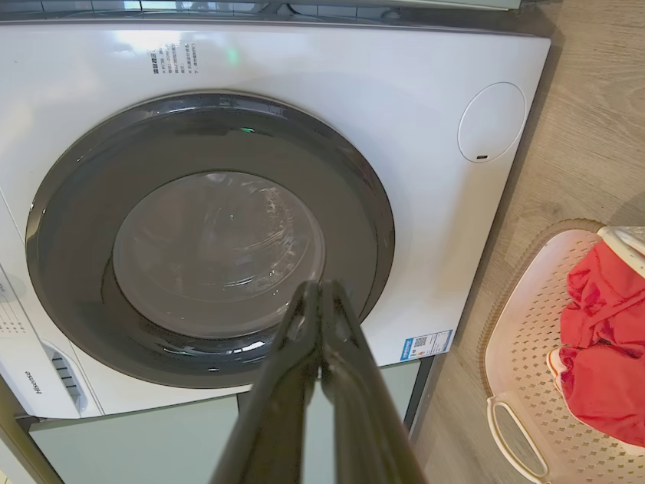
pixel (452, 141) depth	21 inches.
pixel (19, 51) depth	15 inches.
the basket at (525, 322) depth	20 inches.
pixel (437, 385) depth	37 inches.
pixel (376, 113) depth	19 inches.
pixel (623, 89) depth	18 inches.
